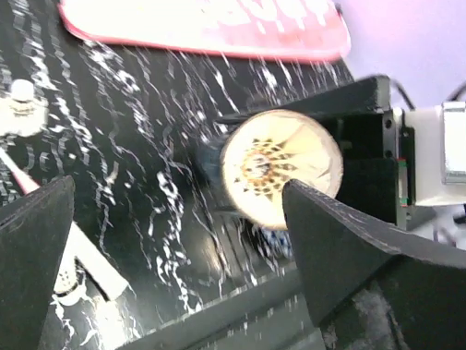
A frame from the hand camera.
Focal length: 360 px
[INFO] fingers to the white shuttlecock at (28, 109) forward along the tool axis: 10 inches
[INFO] end effector lateral offset to the white shuttlecock at (28, 109): Left 8 inches
